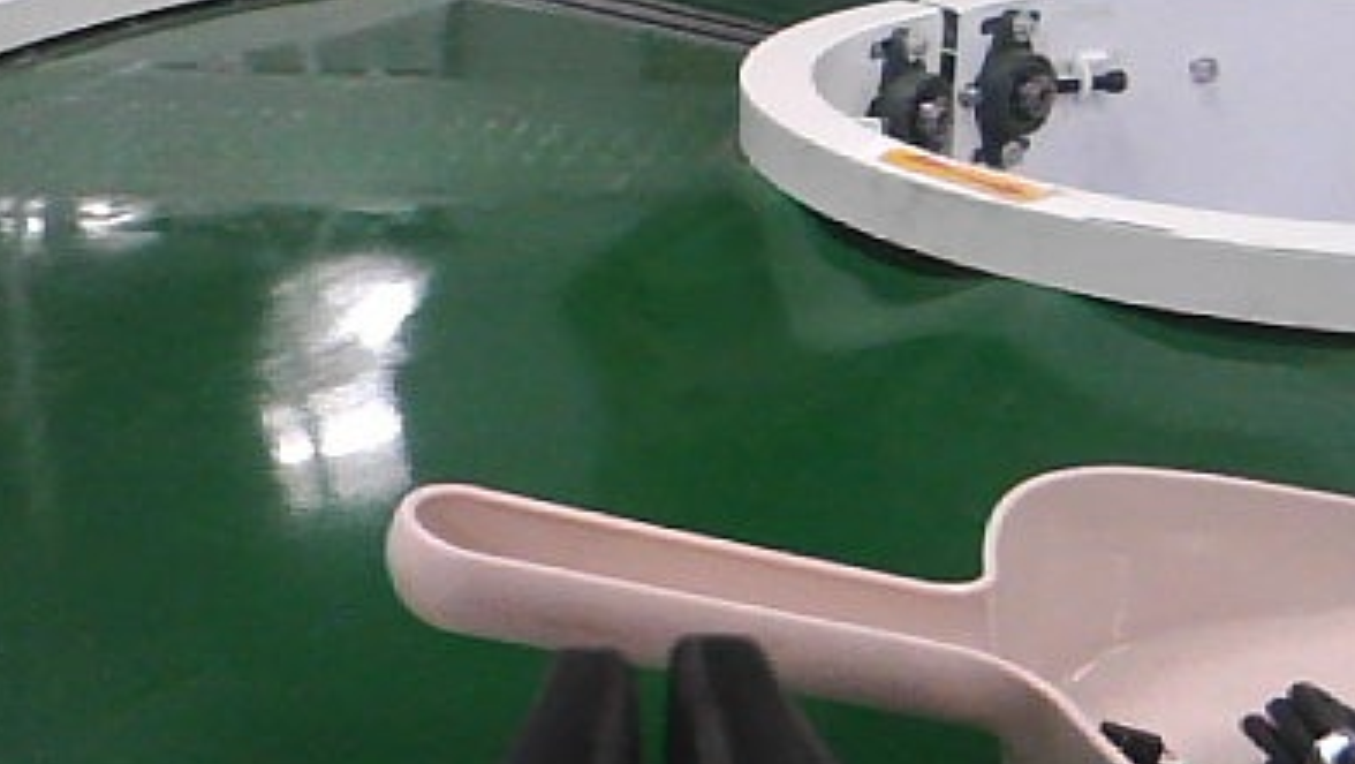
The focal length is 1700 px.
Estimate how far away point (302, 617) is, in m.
0.45
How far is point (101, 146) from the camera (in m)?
0.89
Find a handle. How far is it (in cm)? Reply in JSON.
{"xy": [492, 561], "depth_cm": 30.5}
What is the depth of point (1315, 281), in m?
0.64
